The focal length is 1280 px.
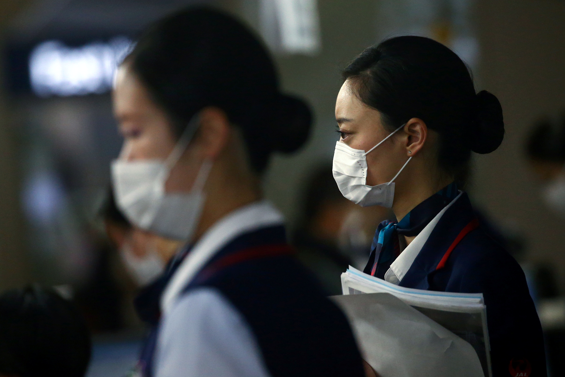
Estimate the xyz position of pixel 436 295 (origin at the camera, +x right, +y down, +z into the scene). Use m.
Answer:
(0.22, 0.15, 1.80)

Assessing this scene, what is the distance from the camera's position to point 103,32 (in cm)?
1263

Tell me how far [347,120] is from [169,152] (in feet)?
1.02

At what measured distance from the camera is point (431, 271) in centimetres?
191

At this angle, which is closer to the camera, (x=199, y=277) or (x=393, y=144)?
(x=199, y=277)

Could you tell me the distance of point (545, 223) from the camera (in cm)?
962

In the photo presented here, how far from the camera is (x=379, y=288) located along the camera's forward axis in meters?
1.91

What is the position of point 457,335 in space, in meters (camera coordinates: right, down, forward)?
(0.25, 0.21, 1.83)

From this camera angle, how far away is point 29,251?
1206cm

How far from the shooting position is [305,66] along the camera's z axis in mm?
10593

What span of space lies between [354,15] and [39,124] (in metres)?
4.06

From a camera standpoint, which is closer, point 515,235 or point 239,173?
point 239,173

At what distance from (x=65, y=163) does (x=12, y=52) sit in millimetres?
1966

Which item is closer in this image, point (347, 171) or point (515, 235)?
point (347, 171)

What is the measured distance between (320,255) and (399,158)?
3.69 metres

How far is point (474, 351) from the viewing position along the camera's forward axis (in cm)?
181

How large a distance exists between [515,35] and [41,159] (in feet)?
17.6

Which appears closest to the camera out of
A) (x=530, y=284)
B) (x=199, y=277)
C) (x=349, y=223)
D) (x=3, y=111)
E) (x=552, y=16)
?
(x=199, y=277)

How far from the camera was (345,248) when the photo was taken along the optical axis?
24.5 feet

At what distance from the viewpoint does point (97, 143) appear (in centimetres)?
1394

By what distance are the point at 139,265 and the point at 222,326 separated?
3975 mm

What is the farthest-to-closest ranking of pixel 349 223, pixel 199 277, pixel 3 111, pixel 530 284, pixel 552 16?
1. pixel 3 111
2. pixel 552 16
3. pixel 349 223
4. pixel 530 284
5. pixel 199 277

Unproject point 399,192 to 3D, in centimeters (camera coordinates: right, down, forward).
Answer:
(18, 1, 195)
